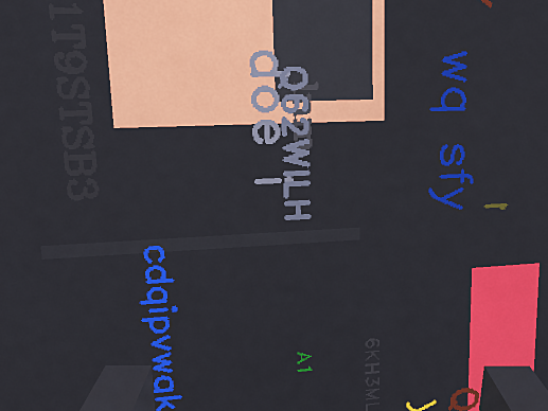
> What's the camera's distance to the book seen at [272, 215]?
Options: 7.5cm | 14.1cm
14.1cm
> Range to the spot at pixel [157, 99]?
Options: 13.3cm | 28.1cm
13.3cm
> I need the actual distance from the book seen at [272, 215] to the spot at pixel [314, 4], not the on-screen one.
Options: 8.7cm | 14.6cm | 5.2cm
5.2cm
